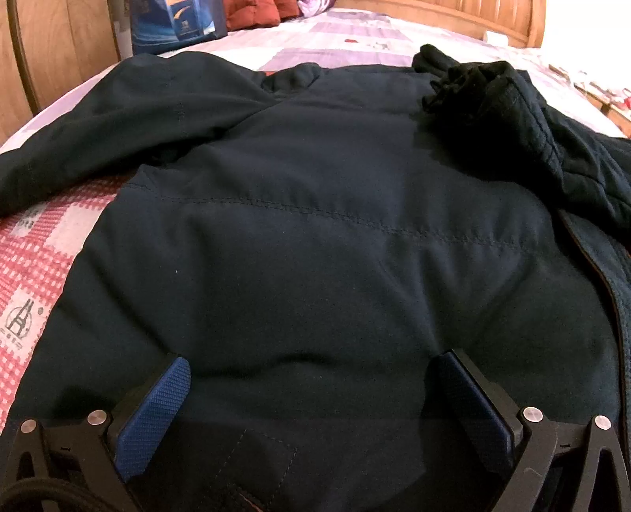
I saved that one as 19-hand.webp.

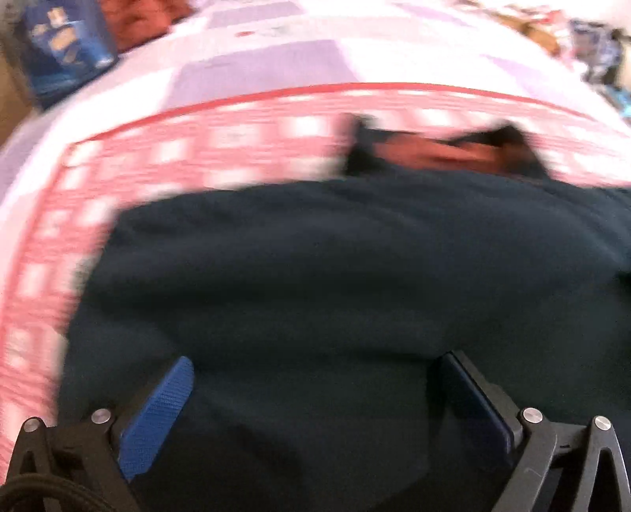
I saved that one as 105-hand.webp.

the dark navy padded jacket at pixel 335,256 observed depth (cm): 10
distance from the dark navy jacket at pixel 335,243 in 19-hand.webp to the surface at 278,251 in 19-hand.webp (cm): 3
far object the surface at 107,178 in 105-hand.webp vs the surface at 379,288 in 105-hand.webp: surface at 107,178 in 105-hand.webp
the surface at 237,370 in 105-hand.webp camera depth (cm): 9
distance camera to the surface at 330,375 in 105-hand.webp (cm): 9
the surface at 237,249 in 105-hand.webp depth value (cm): 10
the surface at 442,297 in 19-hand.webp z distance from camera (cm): 11
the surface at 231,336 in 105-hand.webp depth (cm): 9
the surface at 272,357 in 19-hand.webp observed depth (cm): 10
